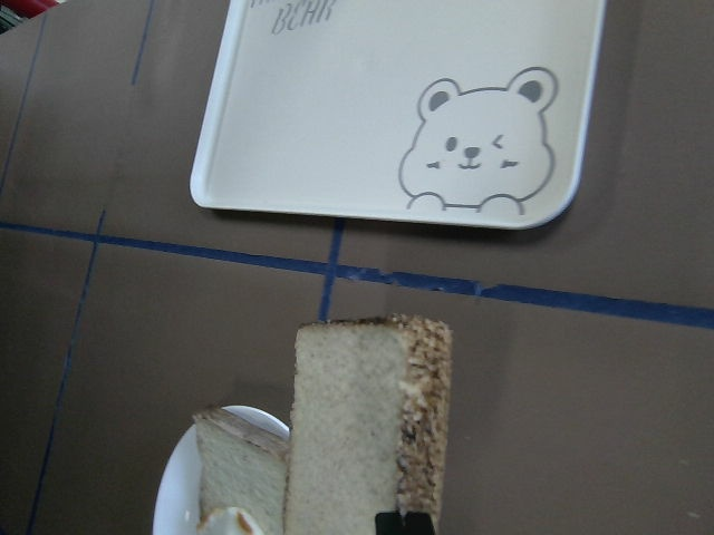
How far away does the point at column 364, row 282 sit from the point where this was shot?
The point at column 364, row 282 appears at a camera distance of 0.388 metres.
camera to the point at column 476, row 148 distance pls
The point at column 476, row 148 lies at roughly 0.350 metres from the camera.
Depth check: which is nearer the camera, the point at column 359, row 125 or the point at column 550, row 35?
For the point at column 359, row 125 versus the point at column 550, row 35, closer to the camera is the point at column 550, row 35.
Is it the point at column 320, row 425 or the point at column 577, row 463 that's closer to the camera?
Comparing how far the point at column 320, row 425 and the point at column 577, row 463 are from the camera, the nearer is the point at column 320, row 425.
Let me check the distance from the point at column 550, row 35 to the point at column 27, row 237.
The distance from the point at column 550, row 35 to the point at column 27, row 237 is 0.805 metres.
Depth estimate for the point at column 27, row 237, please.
The camera is separated from the point at column 27, row 237 by 0.807 metres.
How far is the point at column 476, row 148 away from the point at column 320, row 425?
The distance separating the point at column 476, row 148 and the point at column 320, row 425 is roughly 0.248 metres.
